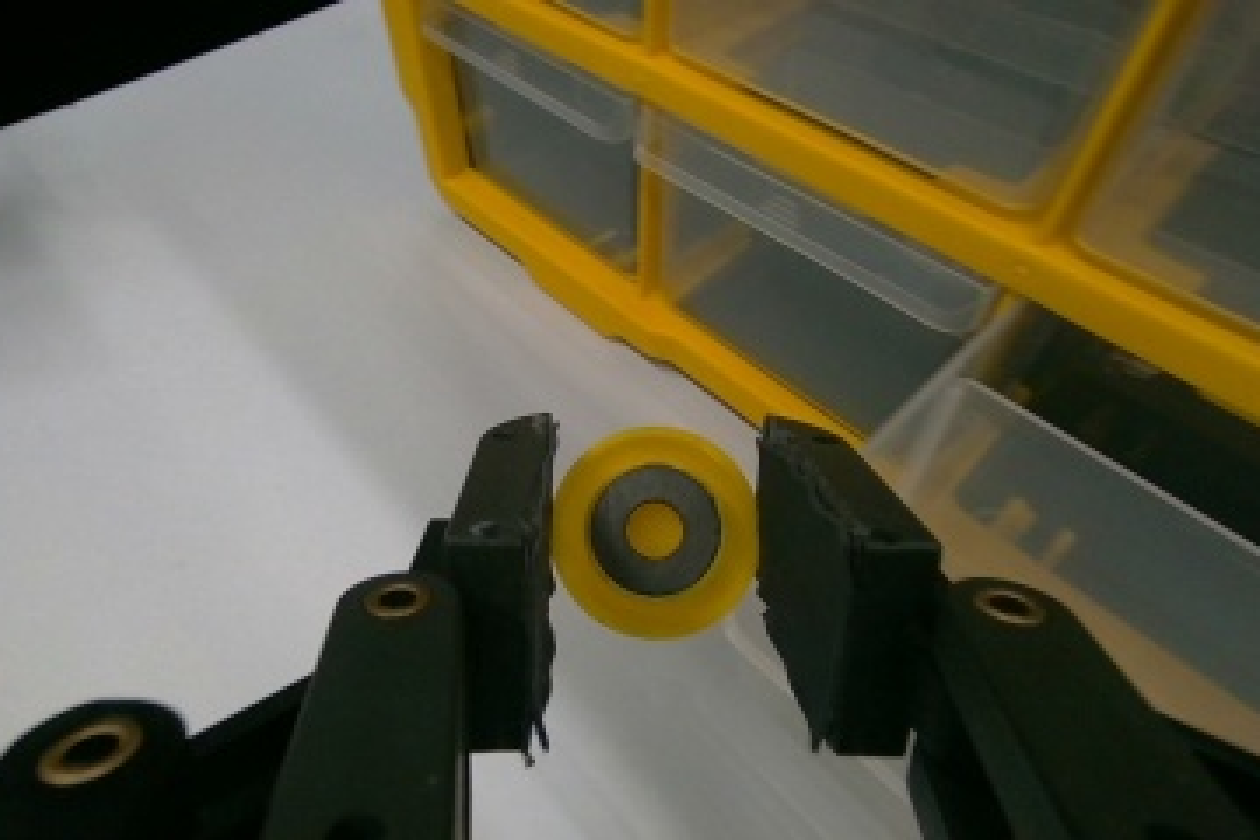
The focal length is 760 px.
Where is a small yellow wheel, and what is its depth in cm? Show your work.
Pixel: (656, 502)
Edge pixels: (656, 428), (656, 635)
Size in the image = 635 - 428 = 207 px
Real size: about 2.3 cm
Depth = focal length * real size / size in the image = 760 * 2.3 / 207 = 8.4 cm
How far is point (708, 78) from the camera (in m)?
0.217
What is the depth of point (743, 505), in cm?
8.7
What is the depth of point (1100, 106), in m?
0.146
